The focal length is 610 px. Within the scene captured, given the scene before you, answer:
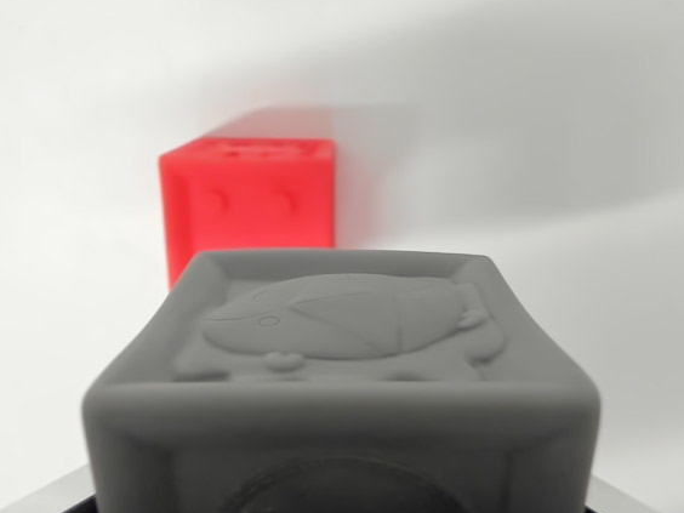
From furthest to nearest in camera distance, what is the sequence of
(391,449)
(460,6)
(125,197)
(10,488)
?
(10,488), (125,197), (460,6), (391,449)

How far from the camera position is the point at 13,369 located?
27.3 cm

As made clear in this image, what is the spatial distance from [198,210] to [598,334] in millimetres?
176

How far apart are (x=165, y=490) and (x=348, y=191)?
18.6 cm

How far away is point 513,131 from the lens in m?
0.24

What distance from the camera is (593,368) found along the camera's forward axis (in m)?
0.27

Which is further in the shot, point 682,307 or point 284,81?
point 682,307

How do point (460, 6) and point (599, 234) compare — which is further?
point (599, 234)

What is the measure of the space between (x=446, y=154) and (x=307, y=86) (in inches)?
2.39

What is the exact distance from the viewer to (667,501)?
0.29 meters

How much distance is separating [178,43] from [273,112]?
4.3cm

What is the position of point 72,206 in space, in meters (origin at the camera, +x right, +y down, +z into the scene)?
(-0.110, -0.020, 0.253)

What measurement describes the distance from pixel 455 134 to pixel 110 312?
0.532 ft

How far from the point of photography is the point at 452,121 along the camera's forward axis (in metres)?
0.24

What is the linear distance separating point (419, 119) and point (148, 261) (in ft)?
0.41

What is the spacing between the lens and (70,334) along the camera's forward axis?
0.27 meters

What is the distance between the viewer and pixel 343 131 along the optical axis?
0.795ft

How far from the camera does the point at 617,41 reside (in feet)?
0.76

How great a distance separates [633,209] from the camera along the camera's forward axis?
24.9 cm

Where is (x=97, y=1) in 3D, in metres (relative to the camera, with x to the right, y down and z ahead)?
(-0.091, -0.094, 0.232)

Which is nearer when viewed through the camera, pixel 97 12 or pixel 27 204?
pixel 97 12

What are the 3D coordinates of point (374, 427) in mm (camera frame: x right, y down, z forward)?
(4, 19, 69)

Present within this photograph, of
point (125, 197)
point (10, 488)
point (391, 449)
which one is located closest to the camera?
point (391, 449)
